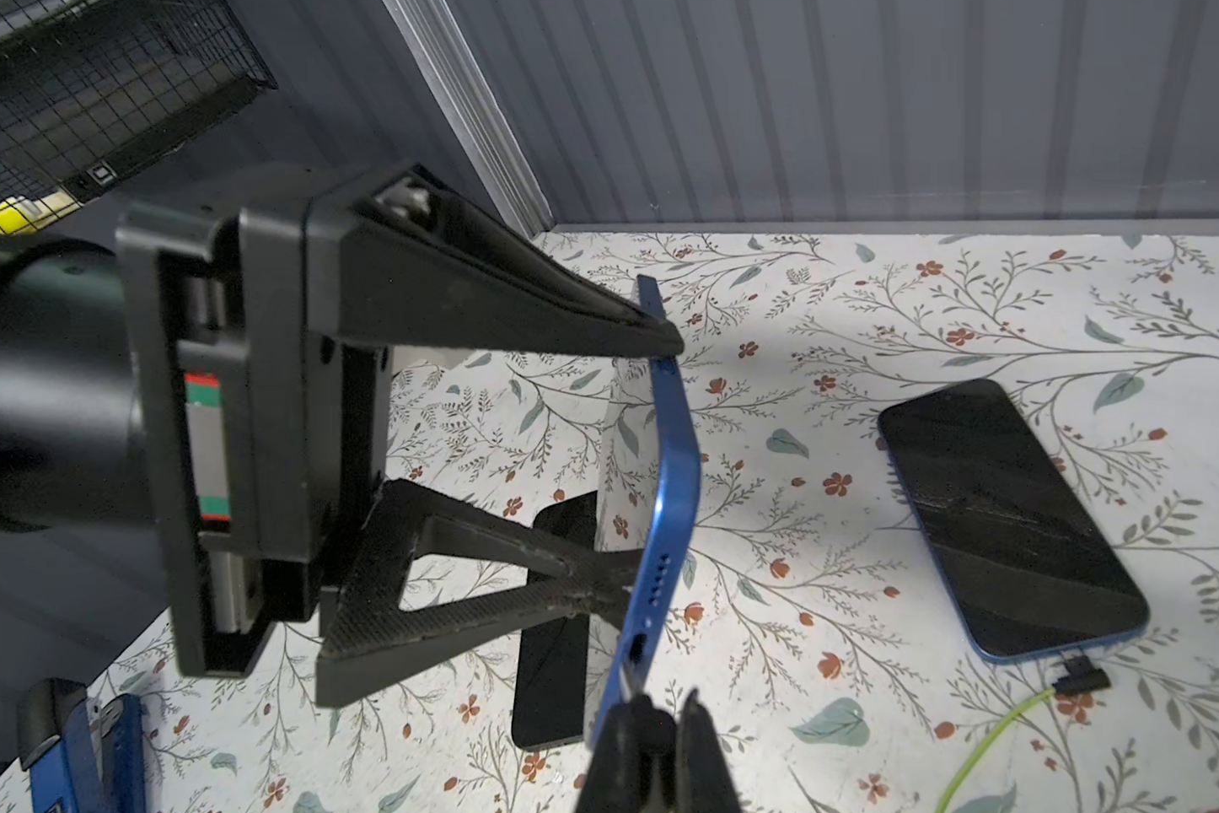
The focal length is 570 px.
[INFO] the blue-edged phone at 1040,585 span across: 0.073 m
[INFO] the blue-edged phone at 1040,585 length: 0.148 m
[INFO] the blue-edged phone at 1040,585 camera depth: 0.257 m
